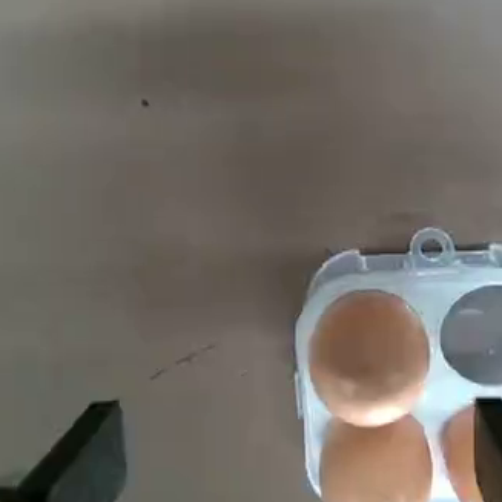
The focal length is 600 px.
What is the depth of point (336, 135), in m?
0.23
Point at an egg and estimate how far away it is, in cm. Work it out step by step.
Position in the image: (376, 468)
Edges: (322, 487), (430, 480)
Size in the image = √((430 − 322)² + (487 − 480)²) = 108 px
Actual size ≈ 4.0 cm
Depth = focal length × actual size / size in the image = 600 × 4.0 / 108 = 22.2 cm
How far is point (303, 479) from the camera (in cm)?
27.5
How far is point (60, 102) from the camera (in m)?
0.23
